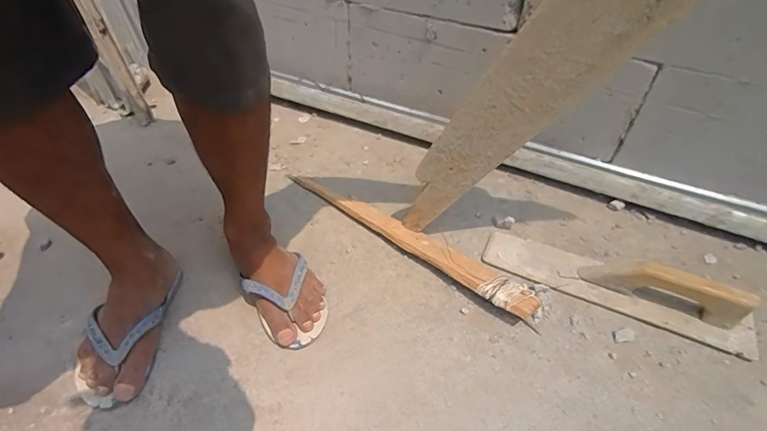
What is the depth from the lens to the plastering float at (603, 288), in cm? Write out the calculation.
Edges: (489, 234), (755, 330)
True span across the line of sight ≈ 41.9 cm
Apparent span = √((755 − 489)² + (330 − 234)²) = 283 px
Focal length ≈ 430 px
Depth = focal length × true span / apparent span = 430 × 41.9 / 283 = 63.7 cm
